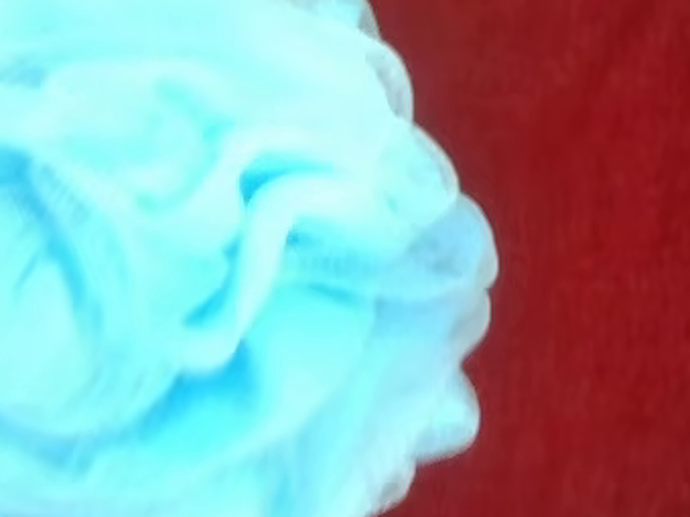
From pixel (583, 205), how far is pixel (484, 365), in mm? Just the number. 44
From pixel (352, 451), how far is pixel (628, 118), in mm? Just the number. 118
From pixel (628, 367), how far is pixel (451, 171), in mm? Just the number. 61
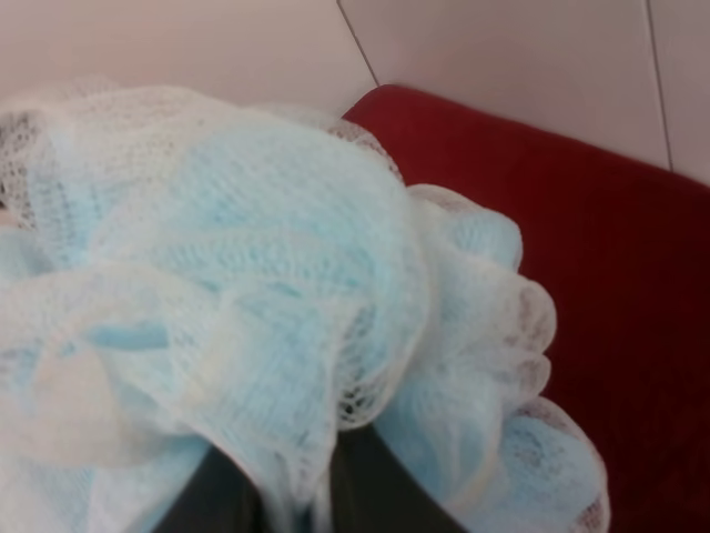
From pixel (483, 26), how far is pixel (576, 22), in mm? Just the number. 106
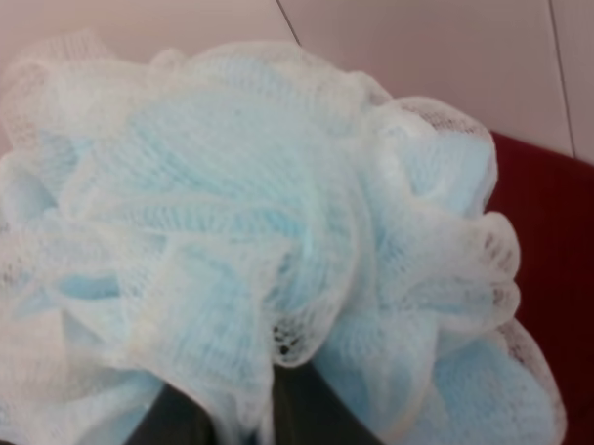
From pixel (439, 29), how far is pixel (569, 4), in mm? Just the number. 144
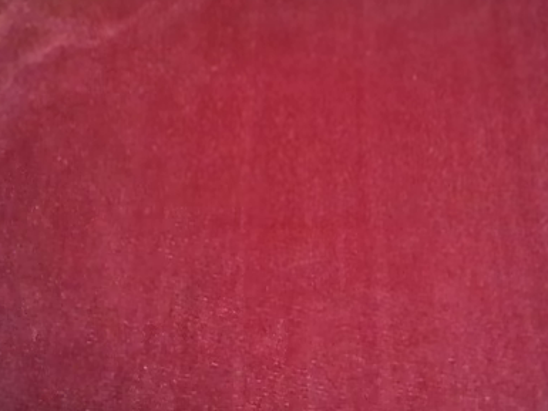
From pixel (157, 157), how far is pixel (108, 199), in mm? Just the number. 32
